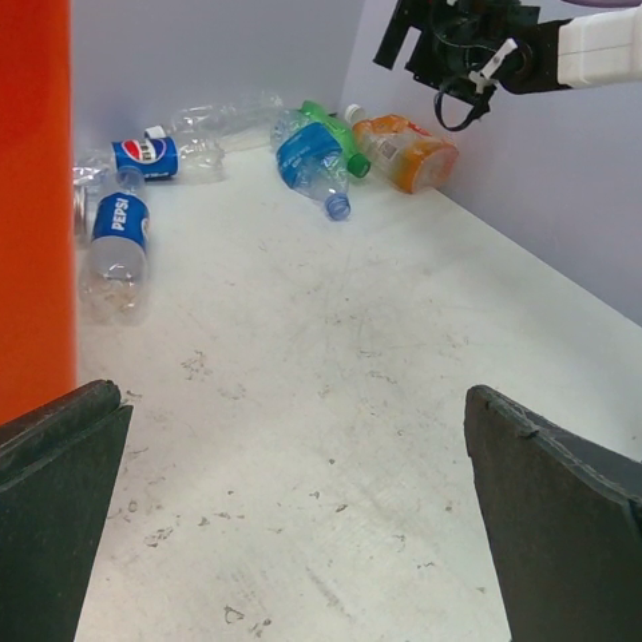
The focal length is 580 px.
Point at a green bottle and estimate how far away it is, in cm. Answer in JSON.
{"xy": [316, 113], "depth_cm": 86.5}
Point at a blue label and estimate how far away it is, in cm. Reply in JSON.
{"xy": [146, 154], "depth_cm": 71.6}
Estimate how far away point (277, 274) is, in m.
0.675
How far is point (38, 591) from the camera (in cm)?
10.3
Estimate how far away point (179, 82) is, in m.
0.779
